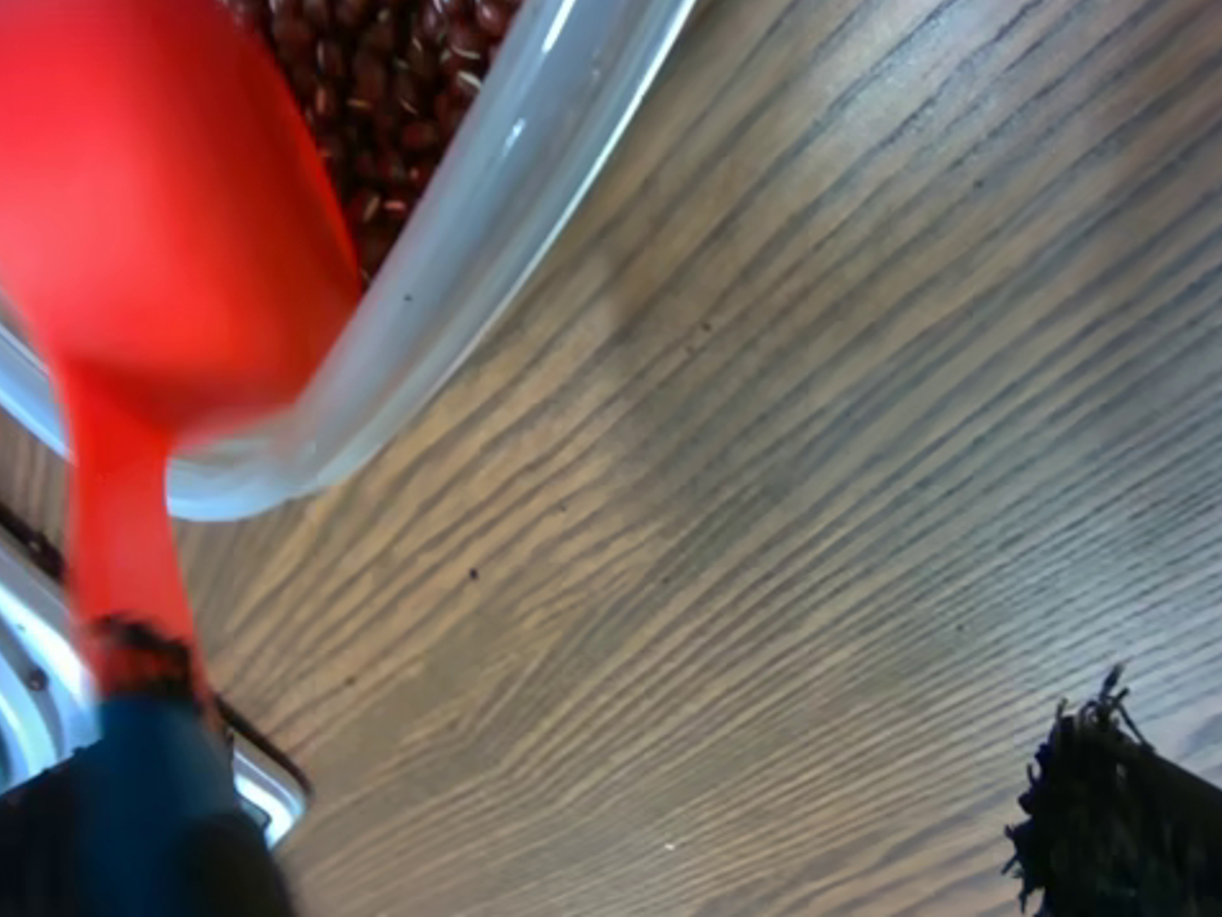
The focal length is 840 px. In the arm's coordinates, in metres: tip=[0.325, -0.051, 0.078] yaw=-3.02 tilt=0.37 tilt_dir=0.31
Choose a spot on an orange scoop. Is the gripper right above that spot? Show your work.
Orange scoop: at (116, 142)
Going straight down, the gripper lands at: (797, 428)
Offset right in the picture ≈ -0.070 m
Offset up in the picture ≈ 0.061 m
Picture right, in the arm's axes = (cos(yaw), sin(yaw)) = (cos(-3.02), sin(-3.02)) = (-0.993, -0.121)
Picture up, in the arm's axes = (-sin(yaw), cos(yaw)) = (0.121, -0.993)
Move = offset right × picture right + offset up × picture up = -0.070 × (-0.993, -0.121) + 0.061 × (0.121, -0.993) = (0.077, -0.052) m
Goal = tip + move = (0.325, -0.051) + (0.077, -0.052) = (0.402, -0.103) m
Distance to move = √(0.077² + (-0.052)²) = 0.093 m
Lined up (within 0.02 m)? 0.093 ≥ 0.02, so no
